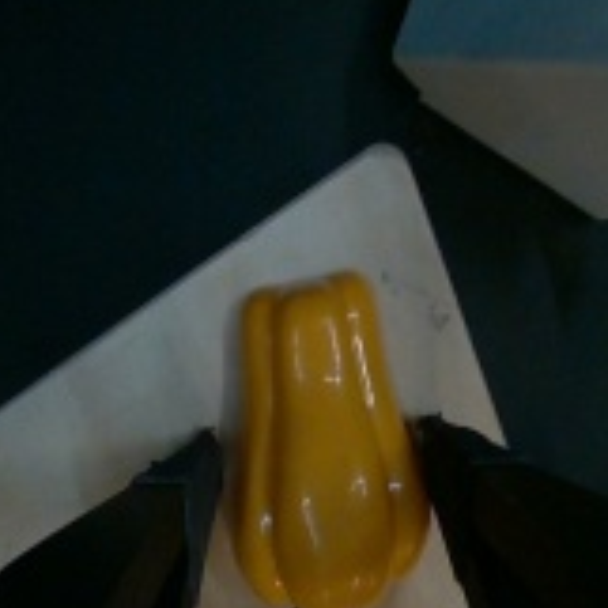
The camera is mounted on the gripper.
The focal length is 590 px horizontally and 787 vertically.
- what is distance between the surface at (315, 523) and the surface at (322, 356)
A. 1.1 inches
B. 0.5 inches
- A
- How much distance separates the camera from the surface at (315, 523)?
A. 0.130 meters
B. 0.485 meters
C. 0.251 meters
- A
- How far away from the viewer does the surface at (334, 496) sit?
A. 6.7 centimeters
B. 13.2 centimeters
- B
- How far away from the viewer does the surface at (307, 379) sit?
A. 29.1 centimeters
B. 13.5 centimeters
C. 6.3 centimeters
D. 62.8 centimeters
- B
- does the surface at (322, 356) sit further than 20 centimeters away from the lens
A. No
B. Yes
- A
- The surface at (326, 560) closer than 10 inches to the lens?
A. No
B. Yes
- B
